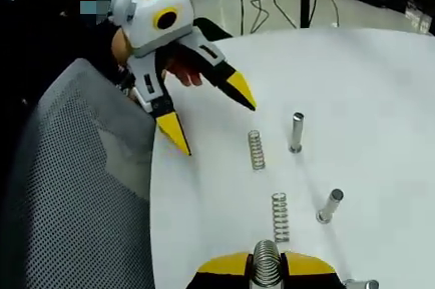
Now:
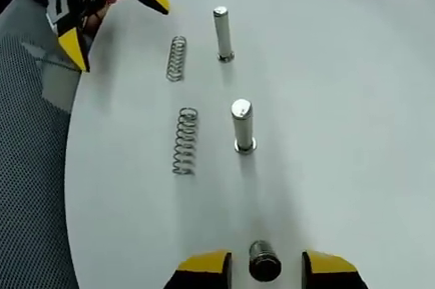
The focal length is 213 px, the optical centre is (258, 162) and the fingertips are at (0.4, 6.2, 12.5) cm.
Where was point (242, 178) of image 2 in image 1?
[326, 240]
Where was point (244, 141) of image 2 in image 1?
[326, 214]
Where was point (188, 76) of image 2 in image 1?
[270, 165]
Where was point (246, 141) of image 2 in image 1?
[328, 214]
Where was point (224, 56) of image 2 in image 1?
[294, 148]
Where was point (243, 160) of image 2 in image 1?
[324, 227]
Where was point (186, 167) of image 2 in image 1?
[285, 237]
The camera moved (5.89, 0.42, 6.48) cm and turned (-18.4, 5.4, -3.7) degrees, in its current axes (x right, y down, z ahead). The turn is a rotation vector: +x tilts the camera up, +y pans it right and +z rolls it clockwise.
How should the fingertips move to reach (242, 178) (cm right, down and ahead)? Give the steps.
Match in image 1: (326, 240)
Lens distortion: too large to triangulate
Depth by eye ≈ 15.9 cm
Right of the camera = (x - centre x) * depth / focal length = (242 - 258) * 15.9 / 213 = -1.2 cm
Down from the camera = (y - centre y) * depth / focal length = (178 - 162) * 15.9 / 213 = 1.2 cm
From the fingertips = (right, down, depth) - fingertips = (-1.2, 1.2, 15.9) - (0.4, 6.2, 12.5) = (-1.6, -5.0, 3.4) cm
Is that point where the fingertips would close? no
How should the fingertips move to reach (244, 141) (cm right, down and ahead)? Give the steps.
Match in image 1: (326, 214)
Lens distortion: too large to triangulate
Depth by eye ≈ 14.4 cm
Right of the camera = (x - centre x) * depth / focal length = (244 - 258) * 14.4 / 213 = -0.9 cm
Down from the camera = (y - centre y) * depth / focal length = (141 - 162) * 14.4 / 213 = -1.4 cm
From the fingertips = (right, down, depth) - fingertips = (-0.9, -1.4, 14.4) - (0.4, 6.2, 12.5) = (-1.3, -7.6, 1.9) cm
Is that point where the fingertips would close? no
